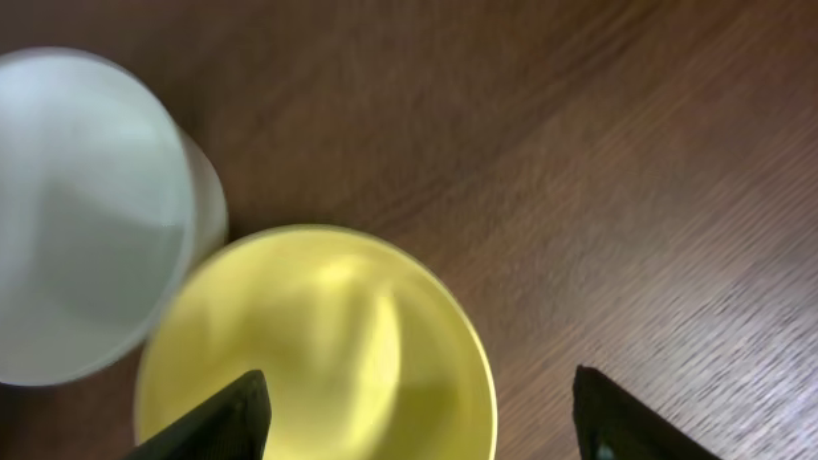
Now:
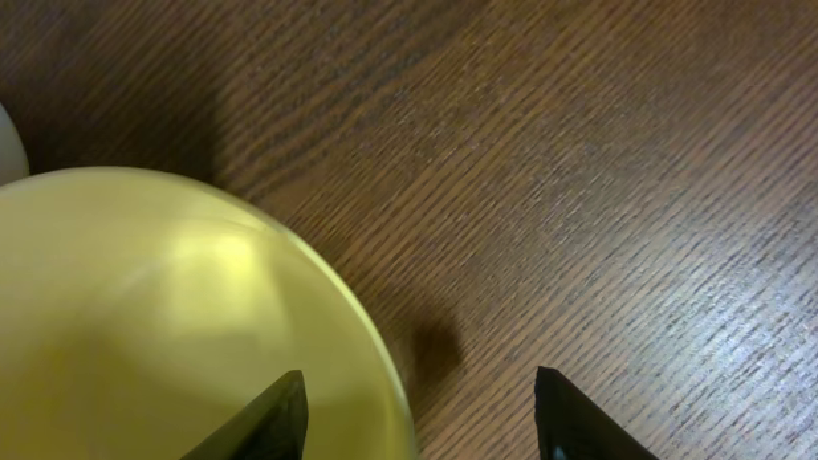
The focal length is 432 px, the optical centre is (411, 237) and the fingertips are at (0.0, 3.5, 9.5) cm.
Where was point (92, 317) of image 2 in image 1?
[264, 315]
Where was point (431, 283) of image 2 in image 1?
[493, 311]
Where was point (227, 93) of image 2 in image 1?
[362, 171]
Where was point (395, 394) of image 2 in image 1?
[486, 387]
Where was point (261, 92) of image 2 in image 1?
[385, 172]
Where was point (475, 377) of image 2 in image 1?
[519, 377]
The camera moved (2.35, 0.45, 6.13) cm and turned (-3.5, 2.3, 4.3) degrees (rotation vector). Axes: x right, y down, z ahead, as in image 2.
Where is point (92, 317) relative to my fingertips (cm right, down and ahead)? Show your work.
Same point in image 1: (264, 315)
Lens distortion: small
With the camera's turn undone = (264, 315) rotated by (3.5, -2.3, -4.3) degrees = (251, 300)
Parallax in x = 251 - 92 = 159 px
Pixels from centre = 251 - 411 = -160 px
Depth = (focal length * move right - pixels from centre * move ahead) / parallax = (432 * 2.35 - (-160) * 6.13) / 159 = (1015.2 - (-980.8)) / 159 = 1996 / 159 = 12.6 cm
Right of the camera = (x - centre x) * depth / focal length = (92 - 411) * 12.6 / 432 = -9.3 cm
Down from the camera = (y - centre y) * depth / focal length = (317 - 237) * 12.6 / 432 = 2.3 cm
Offset = (right, down, depth) - fingertips = (-9.3, 2.3, 12.6) - (0.0, 3.5, 9.5) = (-9.3, -1.2, 3.1) cm
Is that point where the fingertips would close? no
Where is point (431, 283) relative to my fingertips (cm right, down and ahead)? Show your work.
Same point in image 1: (493, 311)
Lens distortion: small
With the camera's turn undone = (493, 311) rotated by (3.5, -2.3, -4.3) degrees = (479, 278)
Parallax in x = 479 - 431 = 48 px
Pixels from centre = 479 - 411 = 68 px
Depth = (focal length * move right - pixels from centre * move ahead) / parallax = (432 * 2.35 - 68 * 6.13) / 48 = (1015.2 - 416.84) / 48 = 598.36 / 48 = 12.5 cm
Right of the camera = (x - centre x) * depth / focal length = (431 - 411) * 12.5 / 432 = 0.6 cm
Down from the camera = (y - centre y) * depth / focal length = (283 - 237) * 12.5 / 432 = 1.3 cm
Offset = (right, down, depth) - fingertips = (0.6, 1.3, 12.5) - (0.0, 3.5, 9.5) = (0.6, -2.2, 3.0) cm
Is that point where the fingertips would close? no
